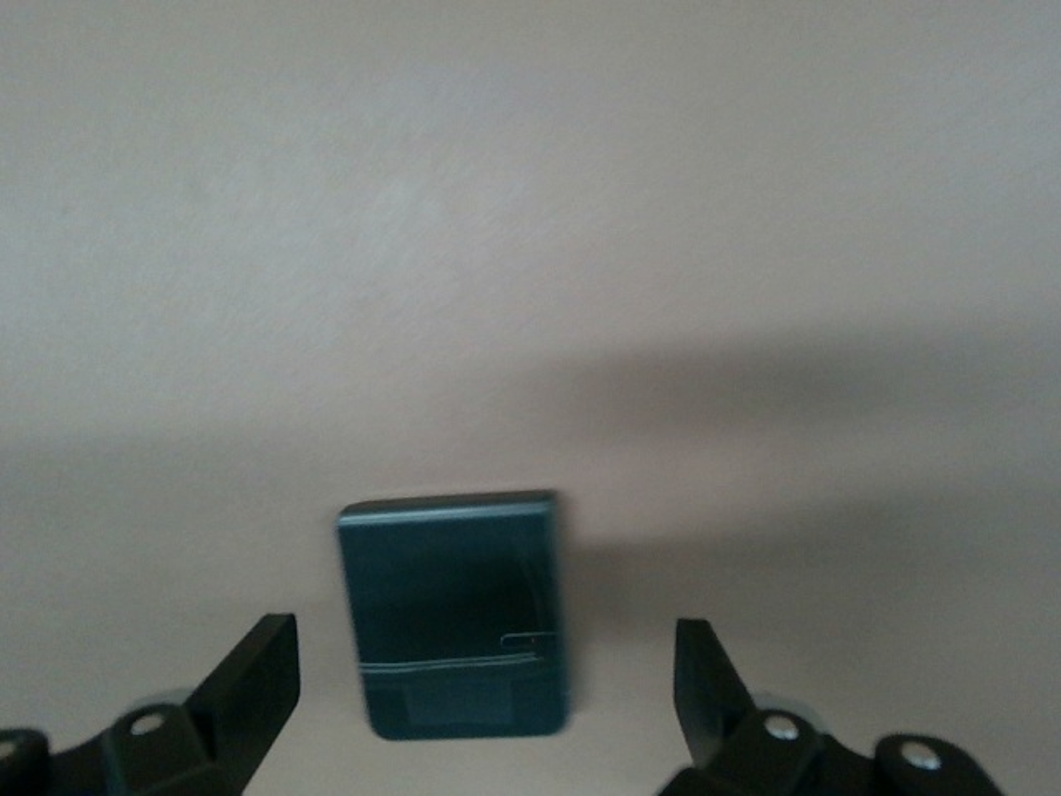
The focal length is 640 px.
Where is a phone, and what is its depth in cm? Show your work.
Location: (451, 606)
Edges: (353, 625), (561, 611)
Span in pixels = sqrt((561 - 353)^2 + (625 - 611)^2) = 208 px
True span ≈ 7.1 cm
Distance = focal length * true span / span in pixels = 640 * 7.1 / 208 = 21.8 cm
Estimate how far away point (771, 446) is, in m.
0.209
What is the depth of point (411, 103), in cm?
20.1
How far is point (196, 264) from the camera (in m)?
0.215
